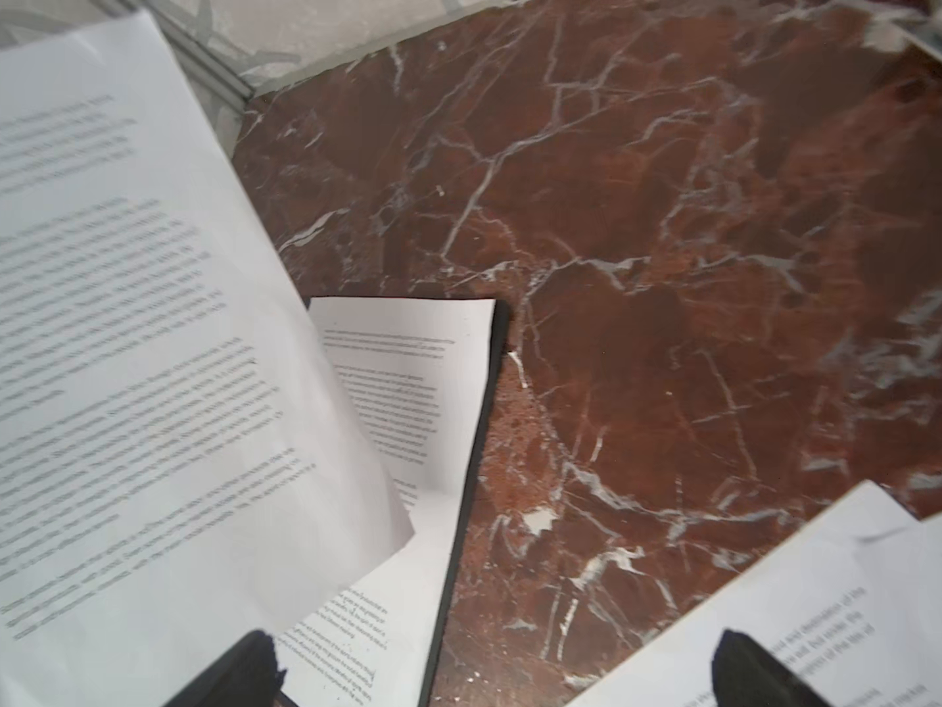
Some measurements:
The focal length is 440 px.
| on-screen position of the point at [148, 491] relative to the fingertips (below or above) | above |
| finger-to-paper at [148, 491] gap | 197 mm |
